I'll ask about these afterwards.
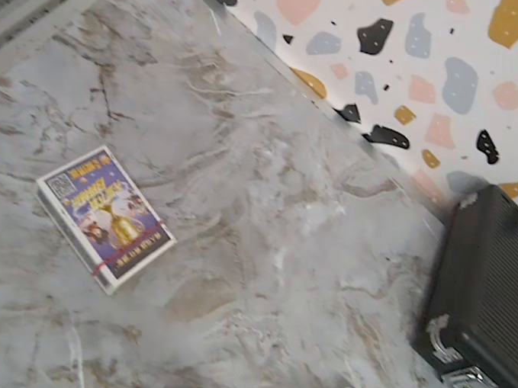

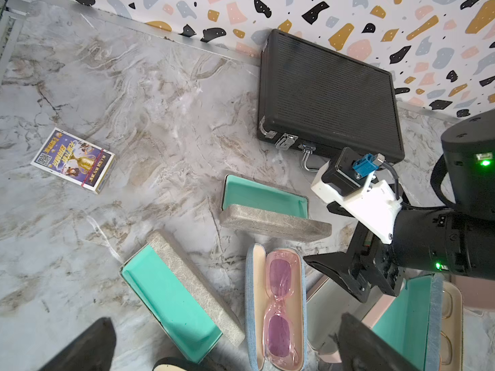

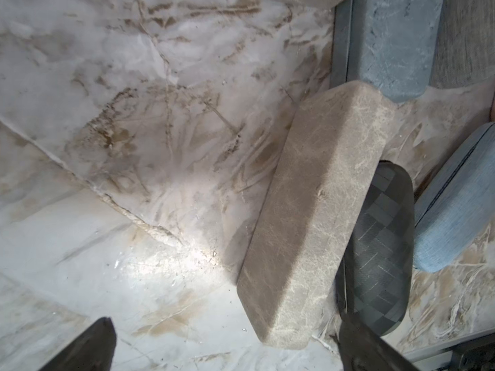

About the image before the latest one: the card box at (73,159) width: 0.058 m
